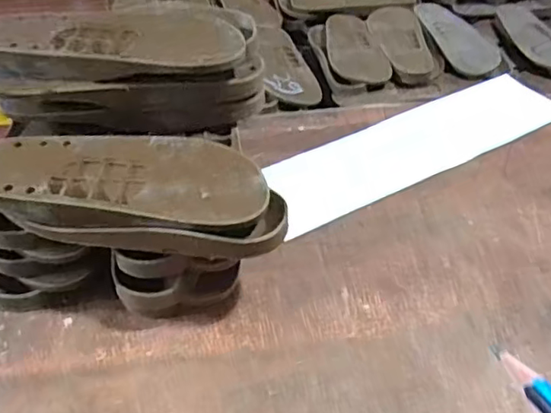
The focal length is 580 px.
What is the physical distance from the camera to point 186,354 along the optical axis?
1.468 ft

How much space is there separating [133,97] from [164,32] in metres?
0.063

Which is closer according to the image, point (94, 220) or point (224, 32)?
point (94, 220)

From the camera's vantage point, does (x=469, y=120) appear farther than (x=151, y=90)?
Yes

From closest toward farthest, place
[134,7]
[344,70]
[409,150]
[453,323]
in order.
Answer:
[453,323] → [134,7] → [409,150] → [344,70]

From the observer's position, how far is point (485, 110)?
0.668m

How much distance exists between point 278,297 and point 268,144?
213 millimetres

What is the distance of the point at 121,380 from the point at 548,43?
1.014 metres

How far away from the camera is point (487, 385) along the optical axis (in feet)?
1.393

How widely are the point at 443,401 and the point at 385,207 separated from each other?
0.207 meters

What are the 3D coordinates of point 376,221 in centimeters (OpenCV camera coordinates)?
(9.6, 1.5, 55.1)

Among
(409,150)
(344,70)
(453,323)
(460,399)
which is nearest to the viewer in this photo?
(460,399)

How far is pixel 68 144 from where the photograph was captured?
46.8 cm

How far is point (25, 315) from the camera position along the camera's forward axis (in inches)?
18.97

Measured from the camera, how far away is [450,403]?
415 mm

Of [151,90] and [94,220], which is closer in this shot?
[94,220]

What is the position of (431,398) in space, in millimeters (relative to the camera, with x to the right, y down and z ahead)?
(114, 141, 417)

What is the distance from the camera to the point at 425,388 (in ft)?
1.388

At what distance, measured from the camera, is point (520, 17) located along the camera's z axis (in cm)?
114.2

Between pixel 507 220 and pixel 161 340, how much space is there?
0.338m

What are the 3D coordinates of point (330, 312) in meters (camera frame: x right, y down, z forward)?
(0.046, 0.088, 0.475)

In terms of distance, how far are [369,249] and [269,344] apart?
134 mm

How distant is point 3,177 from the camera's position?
43.9cm
